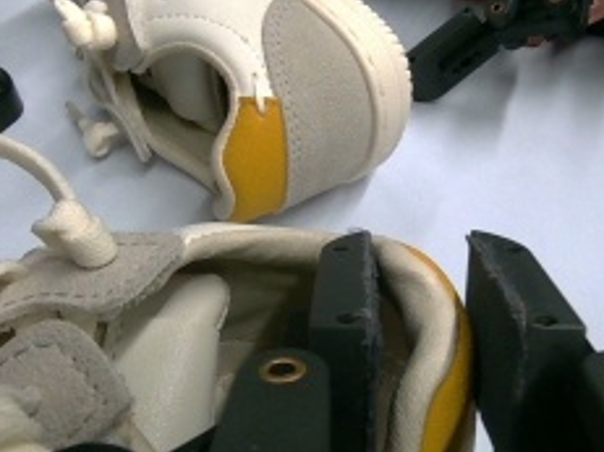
The spot at 600,189 and the spot at 132,270: which is further from the camera?
The spot at 600,189.

The spot at 558,145 and the spot at 550,71: which is further from the camera?
The spot at 550,71.

The spot at 64,283 and the spot at 281,223: which is further from the camera?
The spot at 281,223.

Give the 3D distance separating the spot at 550,71 and the spot at 64,283.
Roughly 24.5 centimeters.

Say the depth of the spot at 443,448.
Roughly 7.9 centimeters.

Give an estimate of the distance between the spot at 132,270 and the spot at 281,223.
Roughly 9.8 centimeters.

The spot at 600,189 is how far from the spot at 558,145?
Roughly 2.7 centimeters.

